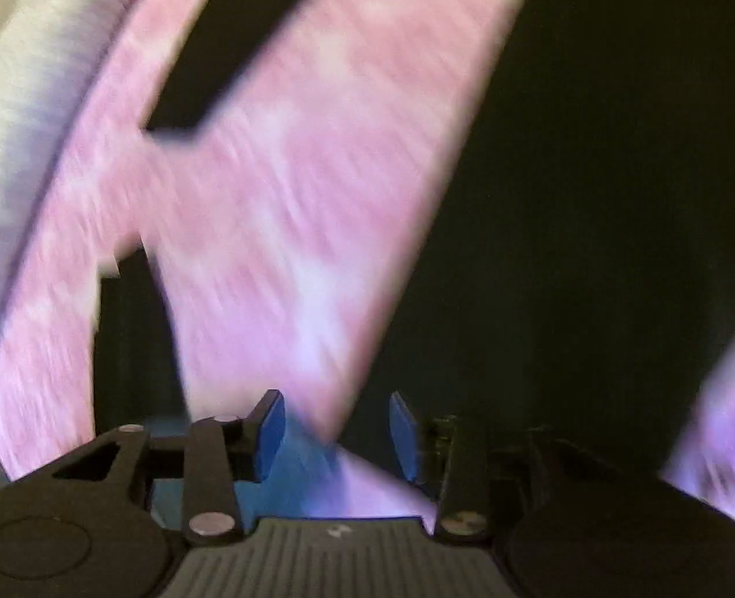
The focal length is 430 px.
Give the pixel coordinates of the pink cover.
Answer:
(290, 188)

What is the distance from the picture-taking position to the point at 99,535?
50 millimetres

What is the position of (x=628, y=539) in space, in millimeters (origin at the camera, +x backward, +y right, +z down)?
(-51, 42, 38)

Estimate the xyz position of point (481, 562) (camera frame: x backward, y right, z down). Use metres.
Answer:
(-0.053, 0.017, 0.039)

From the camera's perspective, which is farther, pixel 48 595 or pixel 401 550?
pixel 401 550

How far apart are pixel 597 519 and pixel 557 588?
0.060 ft

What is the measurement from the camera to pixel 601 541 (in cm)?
5.2

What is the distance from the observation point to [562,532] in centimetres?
5.6

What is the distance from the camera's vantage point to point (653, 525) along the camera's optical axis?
5.3 cm

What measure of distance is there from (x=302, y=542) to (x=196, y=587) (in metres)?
0.018

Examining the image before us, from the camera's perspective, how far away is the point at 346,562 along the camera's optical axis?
0.054 metres

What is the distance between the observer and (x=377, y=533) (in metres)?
0.061

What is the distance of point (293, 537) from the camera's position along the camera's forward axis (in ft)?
0.195

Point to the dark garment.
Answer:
(579, 215)

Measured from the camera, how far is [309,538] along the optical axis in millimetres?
60

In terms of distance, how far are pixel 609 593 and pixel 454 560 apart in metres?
0.024

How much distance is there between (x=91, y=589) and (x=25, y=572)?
11mm
